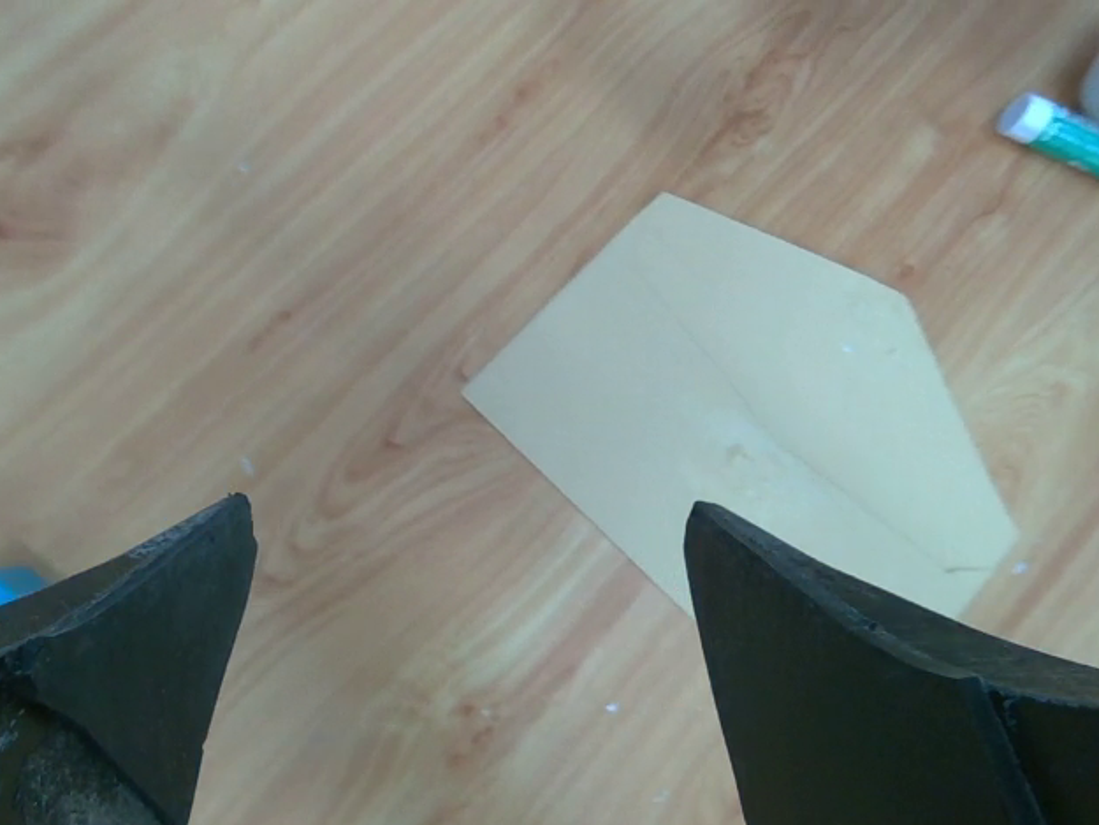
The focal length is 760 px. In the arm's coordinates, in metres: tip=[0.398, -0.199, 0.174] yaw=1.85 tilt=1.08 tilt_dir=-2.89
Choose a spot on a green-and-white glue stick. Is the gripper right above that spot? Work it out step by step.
Green-and-white glue stick: at (1040, 124)
Spot straight below the gripper: (446, 547)
Offset right in the image ≈ 0.269 m
Offset up in the image ≈ 0.195 m
Image right, in the arm's axes = (cos(yaw), sin(yaw)) = (cos(1.85), sin(1.85)) = (-0.276, 0.961)
Image up, in the arm's axes = (-sin(yaw), cos(yaw)) = (-0.961, -0.276)
Move = offset right * image right + offset up * image up = 0.269 * (-0.276, 0.961) + 0.195 * (-0.961, -0.276) = (-0.262, 0.205) m
New position = tip + move = (0.398, -0.199) + (-0.262, 0.205) = (0.136, 0.006) m
Distance to move = sqrt((-0.262)^2 + 0.205^2) = 0.333 m
Lined up (within 0.02 m)? 0.333 >= 0.02, so no
